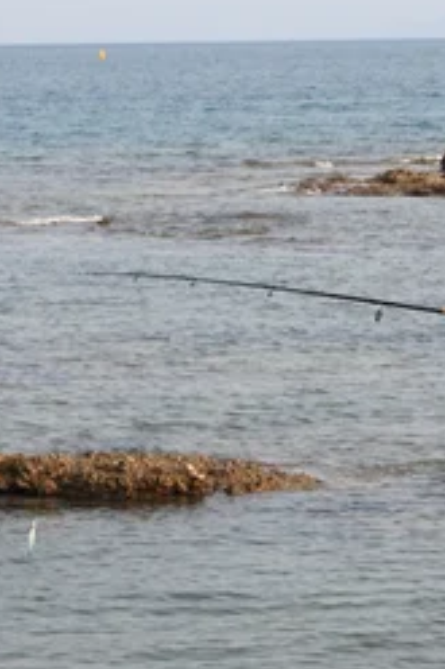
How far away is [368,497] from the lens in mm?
26101

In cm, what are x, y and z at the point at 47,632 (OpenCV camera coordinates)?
(-96, 163, 2043)

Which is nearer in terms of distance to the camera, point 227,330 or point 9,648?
point 9,648

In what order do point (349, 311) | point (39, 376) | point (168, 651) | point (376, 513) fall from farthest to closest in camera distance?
point (349, 311)
point (39, 376)
point (376, 513)
point (168, 651)

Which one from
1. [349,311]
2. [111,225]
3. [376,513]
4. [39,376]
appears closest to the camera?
[376,513]

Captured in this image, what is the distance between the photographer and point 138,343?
129 feet

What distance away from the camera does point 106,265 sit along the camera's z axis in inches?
2099

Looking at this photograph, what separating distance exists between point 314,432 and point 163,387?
4.29 meters

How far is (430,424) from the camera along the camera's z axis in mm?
30950

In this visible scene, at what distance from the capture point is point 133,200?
7374 centimetres

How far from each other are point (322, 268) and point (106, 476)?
26.0 meters

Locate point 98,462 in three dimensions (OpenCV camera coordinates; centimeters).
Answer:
(-88, 91, 2657)

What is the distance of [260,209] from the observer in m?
68.3

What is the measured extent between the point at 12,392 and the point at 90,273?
54.2 ft

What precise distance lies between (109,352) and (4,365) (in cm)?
165

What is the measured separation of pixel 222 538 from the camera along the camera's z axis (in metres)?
24.0

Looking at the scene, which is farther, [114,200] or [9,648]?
[114,200]

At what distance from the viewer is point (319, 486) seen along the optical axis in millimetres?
26714

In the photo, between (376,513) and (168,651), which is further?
(376,513)

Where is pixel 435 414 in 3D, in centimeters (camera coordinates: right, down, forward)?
(182, 68, 3180)

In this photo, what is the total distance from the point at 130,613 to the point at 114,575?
1.51 m

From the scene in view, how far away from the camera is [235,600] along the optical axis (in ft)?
70.0

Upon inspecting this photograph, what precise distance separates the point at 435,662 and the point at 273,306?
2511 centimetres
